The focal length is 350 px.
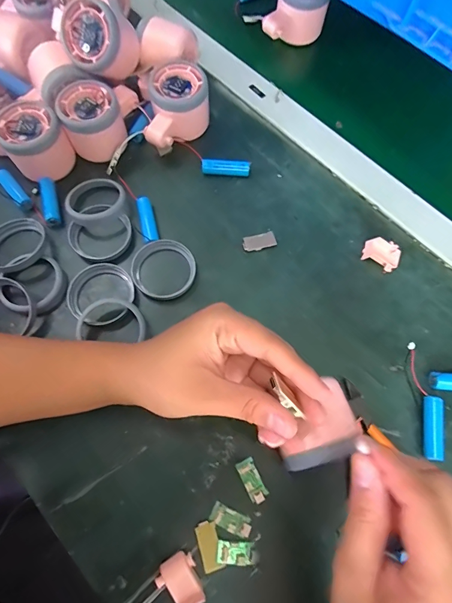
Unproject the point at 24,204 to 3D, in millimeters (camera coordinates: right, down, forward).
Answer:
(-197, -95, 346)

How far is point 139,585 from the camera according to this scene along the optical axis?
25.6cm

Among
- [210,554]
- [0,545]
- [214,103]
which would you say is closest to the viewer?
[210,554]

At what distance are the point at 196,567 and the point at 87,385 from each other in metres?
0.159

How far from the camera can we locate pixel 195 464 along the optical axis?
286mm

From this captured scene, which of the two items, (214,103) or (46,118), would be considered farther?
(214,103)

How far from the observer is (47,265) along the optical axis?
1.110 ft

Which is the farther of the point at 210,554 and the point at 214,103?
the point at 214,103

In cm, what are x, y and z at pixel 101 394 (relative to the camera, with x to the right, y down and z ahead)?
(-8.1, 6.1, 23.1)

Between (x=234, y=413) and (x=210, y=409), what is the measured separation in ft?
0.050

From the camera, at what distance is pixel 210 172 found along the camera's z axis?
36.9 centimetres

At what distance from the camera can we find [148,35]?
363 mm

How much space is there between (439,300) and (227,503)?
0.261 metres

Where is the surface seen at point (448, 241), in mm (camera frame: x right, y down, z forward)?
(222, -60, 353)

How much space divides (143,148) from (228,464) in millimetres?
326

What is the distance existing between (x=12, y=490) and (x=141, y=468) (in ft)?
0.647

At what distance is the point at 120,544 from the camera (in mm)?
265

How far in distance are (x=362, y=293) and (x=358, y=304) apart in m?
0.013

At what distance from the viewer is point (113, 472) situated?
0.281 meters

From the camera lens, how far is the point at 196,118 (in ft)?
1.203

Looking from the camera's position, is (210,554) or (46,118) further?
(46,118)

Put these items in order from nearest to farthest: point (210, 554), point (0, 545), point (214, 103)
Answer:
point (210, 554), point (0, 545), point (214, 103)

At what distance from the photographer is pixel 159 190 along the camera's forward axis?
0.363 metres
